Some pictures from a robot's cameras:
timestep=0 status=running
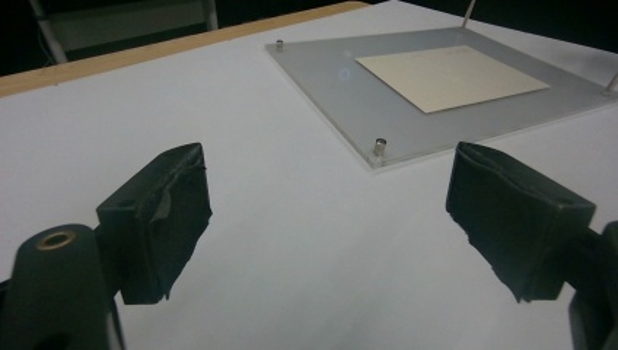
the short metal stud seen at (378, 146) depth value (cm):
25.2
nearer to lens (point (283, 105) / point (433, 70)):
point (283, 105)
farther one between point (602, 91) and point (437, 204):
point (602, 91)
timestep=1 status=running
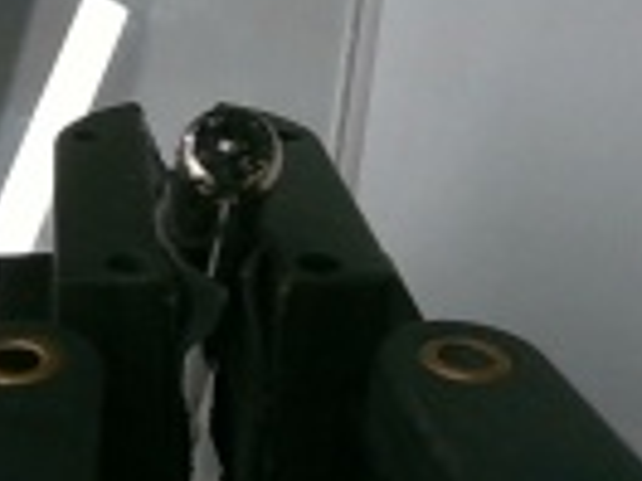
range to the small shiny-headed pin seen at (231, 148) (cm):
9.3
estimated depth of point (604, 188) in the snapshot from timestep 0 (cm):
24.1
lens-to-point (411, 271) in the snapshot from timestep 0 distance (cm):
17.7
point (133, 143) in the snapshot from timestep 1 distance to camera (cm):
10.3
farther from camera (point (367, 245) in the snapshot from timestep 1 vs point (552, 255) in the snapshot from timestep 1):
point (552, 255) in the snapshot from timestep 1
